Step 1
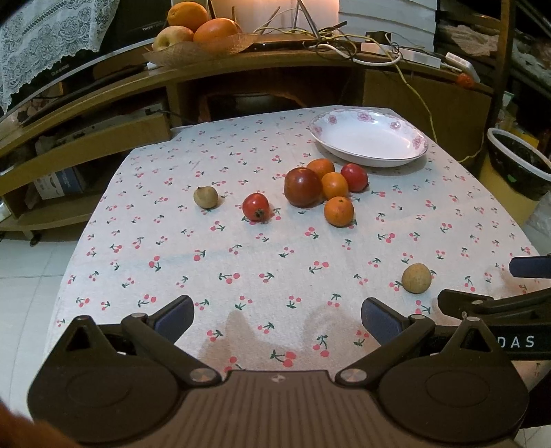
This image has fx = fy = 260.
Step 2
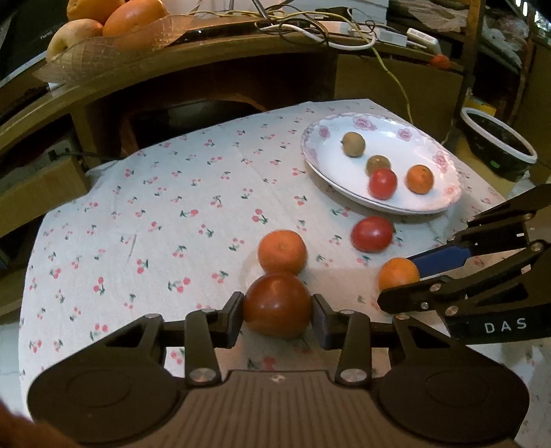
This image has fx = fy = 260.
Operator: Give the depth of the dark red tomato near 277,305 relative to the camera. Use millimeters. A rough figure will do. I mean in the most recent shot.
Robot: 131
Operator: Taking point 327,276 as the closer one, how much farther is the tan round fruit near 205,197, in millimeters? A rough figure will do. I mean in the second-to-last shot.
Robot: 59
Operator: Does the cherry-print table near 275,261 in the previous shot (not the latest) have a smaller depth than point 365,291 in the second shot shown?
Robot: No
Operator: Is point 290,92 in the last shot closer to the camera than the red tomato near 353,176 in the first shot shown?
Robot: No
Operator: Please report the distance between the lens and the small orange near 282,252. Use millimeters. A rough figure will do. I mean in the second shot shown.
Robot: 176
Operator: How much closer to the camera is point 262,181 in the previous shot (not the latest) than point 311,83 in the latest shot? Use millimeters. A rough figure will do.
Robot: 106
